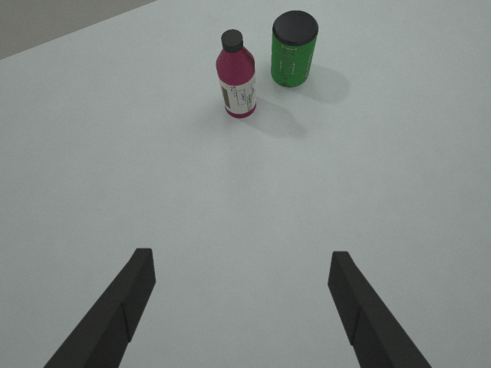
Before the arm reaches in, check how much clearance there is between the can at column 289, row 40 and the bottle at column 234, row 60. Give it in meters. 0.051
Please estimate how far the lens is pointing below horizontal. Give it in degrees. 71
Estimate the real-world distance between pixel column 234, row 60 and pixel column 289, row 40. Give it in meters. 0.105
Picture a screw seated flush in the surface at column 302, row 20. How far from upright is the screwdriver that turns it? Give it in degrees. 0
